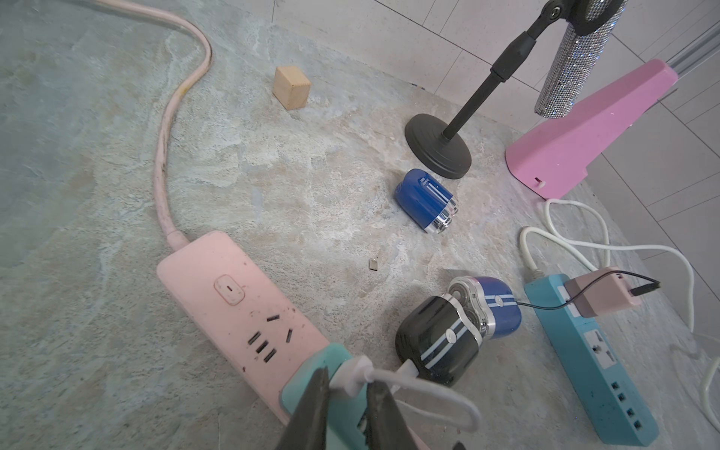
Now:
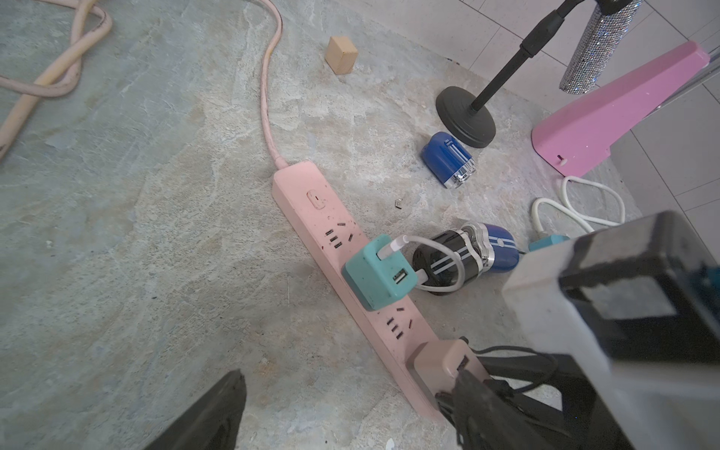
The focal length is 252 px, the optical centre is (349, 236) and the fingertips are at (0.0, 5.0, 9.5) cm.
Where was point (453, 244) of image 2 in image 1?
[443, 316]
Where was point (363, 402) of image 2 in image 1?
out of view
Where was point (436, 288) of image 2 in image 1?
[431, 386]
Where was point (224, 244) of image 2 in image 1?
[111, 385]
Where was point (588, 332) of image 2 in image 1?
out of view
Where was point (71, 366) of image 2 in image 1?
out of view
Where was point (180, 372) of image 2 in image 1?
out of view
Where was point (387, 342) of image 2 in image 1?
out of view
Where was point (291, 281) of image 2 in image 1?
[223, 423]
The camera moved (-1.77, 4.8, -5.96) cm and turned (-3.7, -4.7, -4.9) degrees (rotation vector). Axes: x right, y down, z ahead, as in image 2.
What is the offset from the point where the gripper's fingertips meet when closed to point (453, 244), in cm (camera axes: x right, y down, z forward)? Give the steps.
Same point in image 1: (443, 316)
Lens distortion: small
With the camera's turn undone = (443, 316) rotated by (3.7, 4.7, 4.9) degrees = (458, 309)
Parallax in y = 309 - 244 = 65 px
Pixels from centre = 309 - 236 = 73 px
Depth = (focal length × move down - pixels from centre × move ahead) / parallax = (252 × 4.8 - 73 × (-5.96)) / 65 = (1209.6 - (-435.08)) / 65 = 1644.68 / 65 = 25.3 cm
Right of the camera = (x - centre x) × depth / focal length = (453 - 349) × 25.3 / 252 = 10.4 cm
Down from the camera = (y - centre y) × depth / focal length = (244 - 236) × 25.3 / 252 = 0.8 cm
From the fingertips = (right, down, depth) - fingertips = (10.4, 0.8, 25.3) - (0.0, 5.0, 9.5) = (10.4, -4.2, 15.8) cm
Between the fingers? no
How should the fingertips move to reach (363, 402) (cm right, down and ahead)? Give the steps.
Same point in image 1: out of view, so can't triangulate
Depth by eye ≈ 19.1 cm
Right of the camera ≈ 1.0 cm
Down from the camera ≈ 11.8 cm
From the fingertips = (right, down, depth) - fingertips = (1.0, 11.8, 19.1) - (0.0, 5.0, 9.5) = (1.0, 6.8, 9.6) cm
Between the fingers? no
